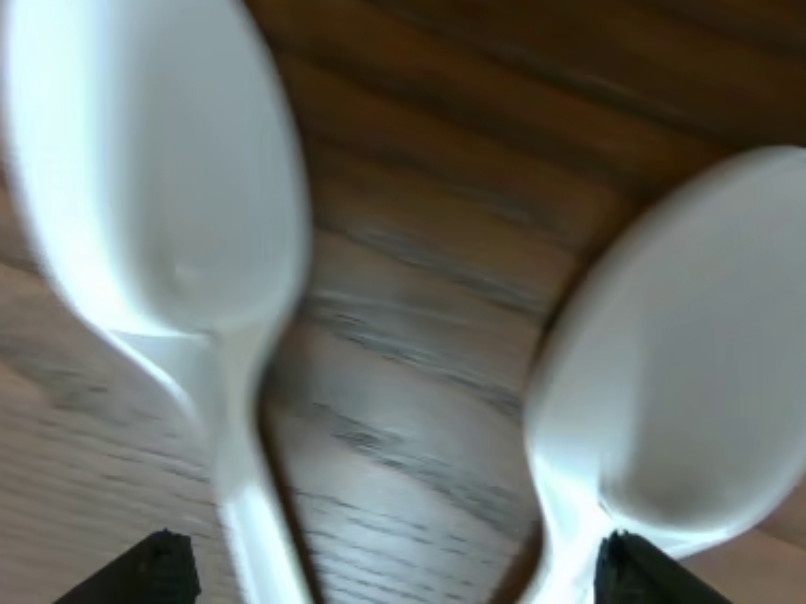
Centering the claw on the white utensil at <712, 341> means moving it 46 millimetres to the right and 28 millimetres up.
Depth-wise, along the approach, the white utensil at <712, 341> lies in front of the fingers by 14 millimetres.
